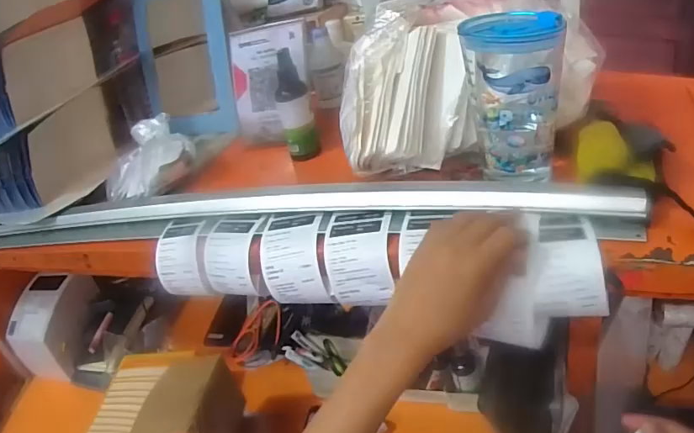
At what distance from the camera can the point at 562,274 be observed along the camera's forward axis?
0.354 metres

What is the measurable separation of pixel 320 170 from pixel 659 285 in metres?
0.385

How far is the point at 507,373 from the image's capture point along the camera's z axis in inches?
20.43

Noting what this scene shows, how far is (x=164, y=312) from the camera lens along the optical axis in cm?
110.6

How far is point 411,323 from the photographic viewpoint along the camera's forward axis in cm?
33.6

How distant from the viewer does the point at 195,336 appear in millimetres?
1010

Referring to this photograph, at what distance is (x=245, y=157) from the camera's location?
645 mm

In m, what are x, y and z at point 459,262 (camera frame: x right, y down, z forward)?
(0.075, 0.031, 0.338)

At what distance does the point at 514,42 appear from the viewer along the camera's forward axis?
0.375 m

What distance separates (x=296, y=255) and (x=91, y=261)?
0.324 meters

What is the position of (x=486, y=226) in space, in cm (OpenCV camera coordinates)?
(9.8, 0.6, 35.5)

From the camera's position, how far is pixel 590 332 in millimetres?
418

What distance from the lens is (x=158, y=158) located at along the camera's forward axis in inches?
22.67

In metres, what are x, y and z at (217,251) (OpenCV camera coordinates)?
(-0.129, 0.029, 0.500)
